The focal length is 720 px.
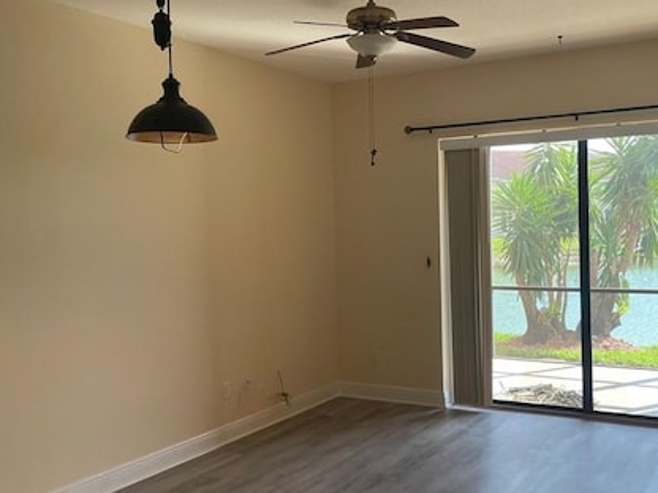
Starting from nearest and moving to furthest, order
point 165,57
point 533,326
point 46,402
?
point 46,402, point 165,57, point 533,326

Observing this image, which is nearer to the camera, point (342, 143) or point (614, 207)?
point (614, 207)

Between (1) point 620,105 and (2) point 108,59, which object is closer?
(2) point 108,59

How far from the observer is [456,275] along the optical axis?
5933 mm

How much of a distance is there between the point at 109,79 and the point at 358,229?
2.69m

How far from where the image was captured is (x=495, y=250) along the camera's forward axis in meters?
5.84

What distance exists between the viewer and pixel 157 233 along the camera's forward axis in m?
4.62

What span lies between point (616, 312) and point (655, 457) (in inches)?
48.7

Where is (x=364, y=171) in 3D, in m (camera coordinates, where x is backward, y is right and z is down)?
(-6.27, 0.31, -0.66)

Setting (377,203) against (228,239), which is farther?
(377,203)

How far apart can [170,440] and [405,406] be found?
211cm

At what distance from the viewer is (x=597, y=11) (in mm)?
4281

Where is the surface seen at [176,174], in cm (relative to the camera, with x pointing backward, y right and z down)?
(-476, -100, -47)

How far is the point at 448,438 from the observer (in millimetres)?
5059

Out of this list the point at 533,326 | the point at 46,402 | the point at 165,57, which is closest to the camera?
the point at 46,402

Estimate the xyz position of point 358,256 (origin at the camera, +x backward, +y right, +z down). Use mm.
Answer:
(-6335, 261, 90)

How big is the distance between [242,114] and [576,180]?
102 inches

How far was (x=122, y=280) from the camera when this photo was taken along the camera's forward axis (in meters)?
4.39

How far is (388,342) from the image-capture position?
6.21 m

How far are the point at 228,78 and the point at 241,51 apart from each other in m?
0.21

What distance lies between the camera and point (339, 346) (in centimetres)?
646

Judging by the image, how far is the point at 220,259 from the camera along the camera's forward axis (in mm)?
5137

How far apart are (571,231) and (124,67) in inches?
135
